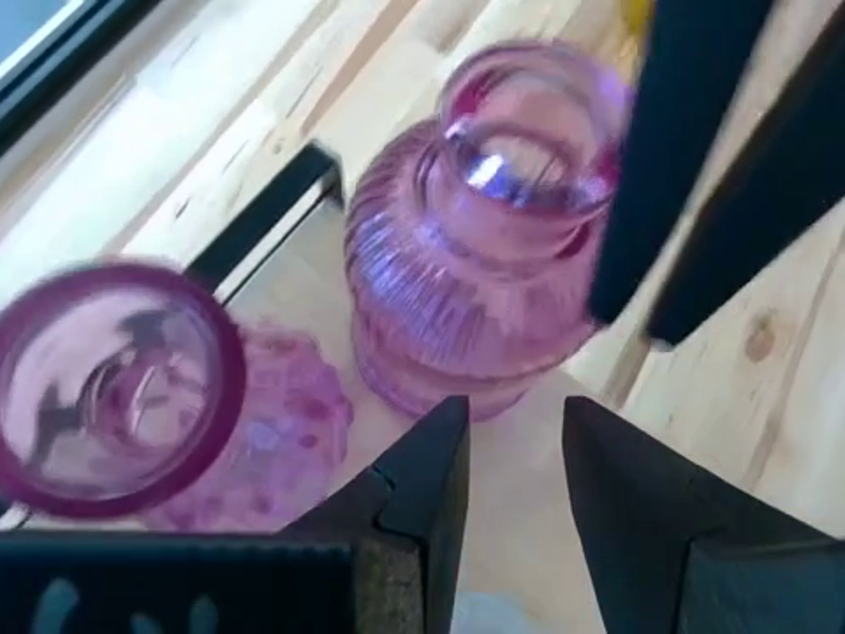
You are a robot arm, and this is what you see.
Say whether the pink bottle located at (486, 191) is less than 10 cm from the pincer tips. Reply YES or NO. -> YES.
